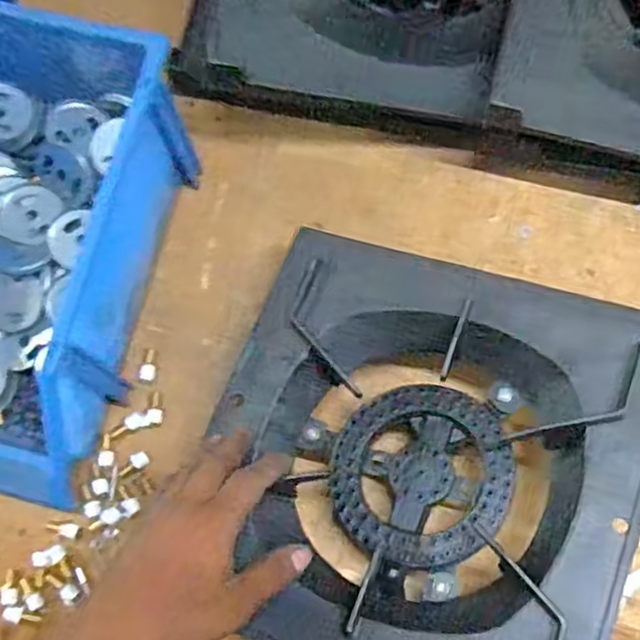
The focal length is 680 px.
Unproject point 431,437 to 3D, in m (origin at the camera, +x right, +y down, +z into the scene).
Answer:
(0.083, 0.088, 0.488)

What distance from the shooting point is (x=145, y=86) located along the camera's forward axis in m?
0.509

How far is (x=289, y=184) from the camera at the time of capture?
2.025 ft

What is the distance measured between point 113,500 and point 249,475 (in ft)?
0.569

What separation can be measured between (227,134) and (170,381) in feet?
0.754

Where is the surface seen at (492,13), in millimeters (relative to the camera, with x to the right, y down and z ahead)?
(134, -230, 551)

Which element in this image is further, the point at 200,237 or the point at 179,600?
the point at 200,237

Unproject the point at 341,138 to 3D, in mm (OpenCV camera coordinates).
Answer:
(21, -157, 630)

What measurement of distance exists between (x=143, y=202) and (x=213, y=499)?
247 mm

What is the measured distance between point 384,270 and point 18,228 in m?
0.310

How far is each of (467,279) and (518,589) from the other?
0.221 meters

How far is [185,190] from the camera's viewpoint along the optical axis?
619mm

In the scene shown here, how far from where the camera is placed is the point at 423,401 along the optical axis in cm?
49.9

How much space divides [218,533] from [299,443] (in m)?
0.126

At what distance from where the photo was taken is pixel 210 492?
0.407 m

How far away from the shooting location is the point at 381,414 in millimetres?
495

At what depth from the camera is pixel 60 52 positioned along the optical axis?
0.592 metres

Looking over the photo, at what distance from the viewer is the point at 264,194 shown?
0.618 metres

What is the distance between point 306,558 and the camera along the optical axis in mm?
404
